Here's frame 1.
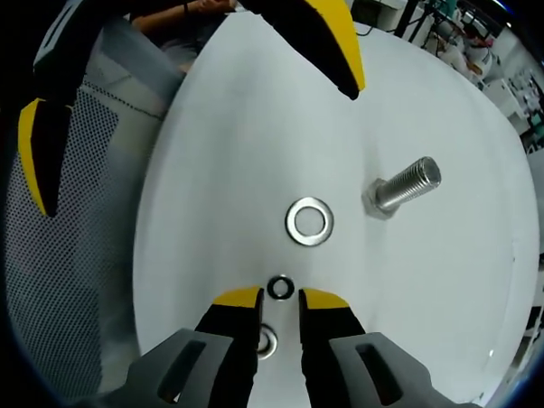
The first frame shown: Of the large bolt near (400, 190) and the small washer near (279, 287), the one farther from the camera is the small washer.
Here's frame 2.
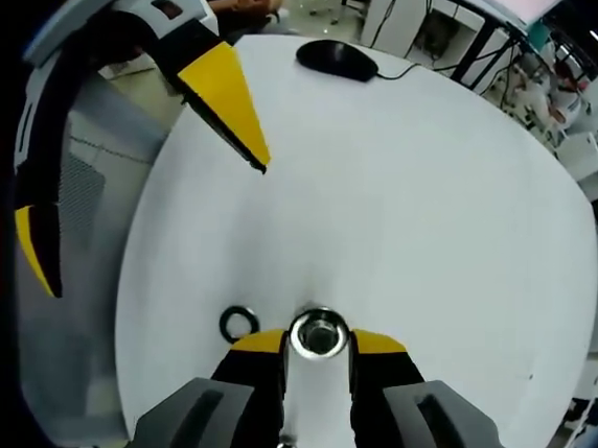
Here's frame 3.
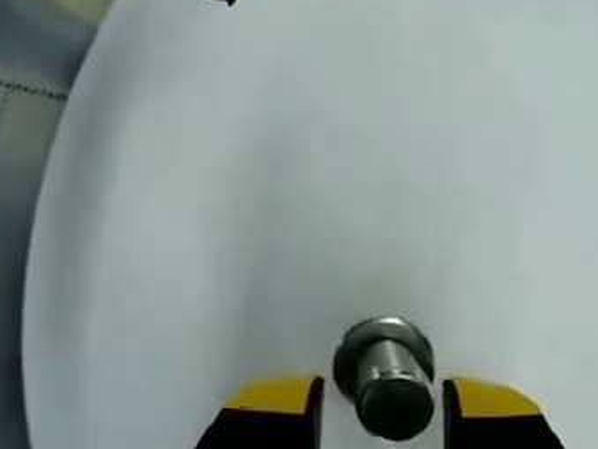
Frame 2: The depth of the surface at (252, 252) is 18.3 cm.
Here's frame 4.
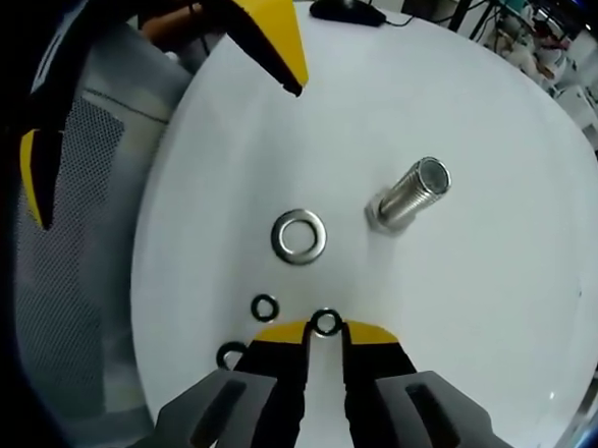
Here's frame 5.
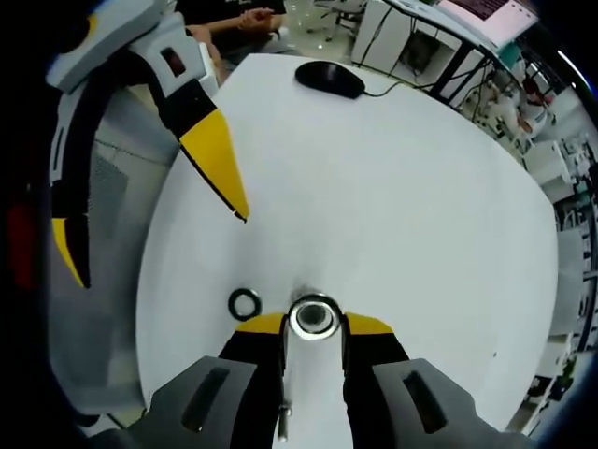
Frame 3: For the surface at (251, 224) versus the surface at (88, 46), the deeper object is the surface at (88, 46).
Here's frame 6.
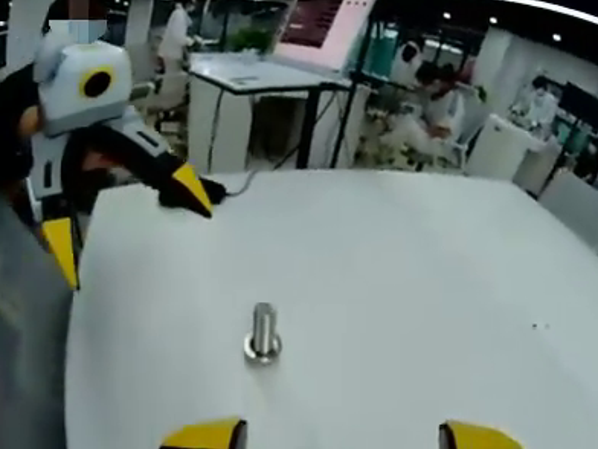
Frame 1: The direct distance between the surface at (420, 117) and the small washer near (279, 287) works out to 24.6 cm.
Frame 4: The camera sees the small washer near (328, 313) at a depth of 12.6 cm.
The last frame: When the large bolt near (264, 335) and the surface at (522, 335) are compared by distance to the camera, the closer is the large bolt near (264, 335).
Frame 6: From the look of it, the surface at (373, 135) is 232.4 cm from the camera.
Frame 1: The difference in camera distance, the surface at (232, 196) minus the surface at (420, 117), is -2.3 cm.
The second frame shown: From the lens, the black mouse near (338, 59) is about 22.5 cm away.
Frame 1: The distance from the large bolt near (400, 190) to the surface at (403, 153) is 8.3 cm.
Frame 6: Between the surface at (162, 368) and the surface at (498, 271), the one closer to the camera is the surface at (162, 368).
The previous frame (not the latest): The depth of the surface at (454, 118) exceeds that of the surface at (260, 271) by 8.4 cm.
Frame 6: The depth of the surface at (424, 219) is 57.6 cm.
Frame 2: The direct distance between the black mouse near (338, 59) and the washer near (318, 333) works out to 30.1 cm.
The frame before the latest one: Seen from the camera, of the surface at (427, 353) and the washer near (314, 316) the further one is the surface at (427, 353).
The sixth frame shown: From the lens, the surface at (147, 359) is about 26.5 cm away.
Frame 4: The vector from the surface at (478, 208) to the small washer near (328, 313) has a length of 14.8 cm.
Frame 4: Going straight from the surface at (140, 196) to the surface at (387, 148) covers 21.9 cm.
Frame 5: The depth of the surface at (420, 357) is 18.0 cm.
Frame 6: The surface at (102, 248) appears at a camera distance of 39.2 cm.
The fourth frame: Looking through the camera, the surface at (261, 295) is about 13.2 cm away.
